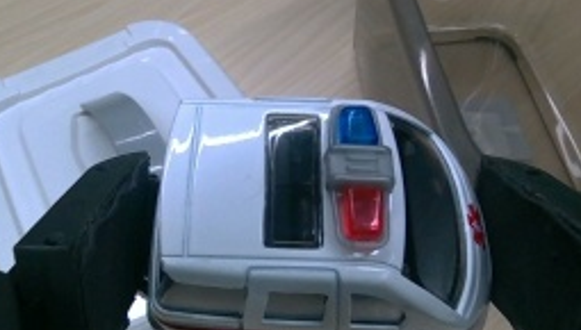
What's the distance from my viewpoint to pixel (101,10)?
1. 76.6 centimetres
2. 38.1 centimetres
2. 38.1 centimetres
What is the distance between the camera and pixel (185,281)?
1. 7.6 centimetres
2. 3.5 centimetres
1. 7.6 centimetres
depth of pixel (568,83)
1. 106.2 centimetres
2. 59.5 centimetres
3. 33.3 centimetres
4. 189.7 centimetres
3. 33.3 centimetres
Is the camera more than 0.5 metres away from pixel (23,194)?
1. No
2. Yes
1. No
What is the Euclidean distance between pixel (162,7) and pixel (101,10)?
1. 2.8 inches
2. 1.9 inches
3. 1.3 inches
2. 1.9 inches
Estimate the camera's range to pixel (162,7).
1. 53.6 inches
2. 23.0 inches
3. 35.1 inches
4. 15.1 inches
4. 15.1 inches
